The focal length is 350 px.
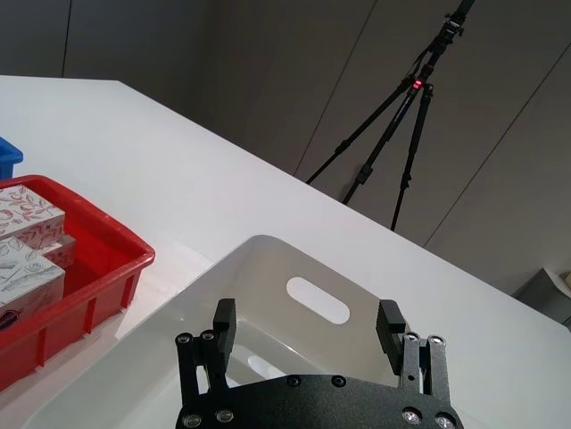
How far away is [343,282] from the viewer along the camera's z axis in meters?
0.42

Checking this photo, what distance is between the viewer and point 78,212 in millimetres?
409

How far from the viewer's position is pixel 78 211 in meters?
0.41
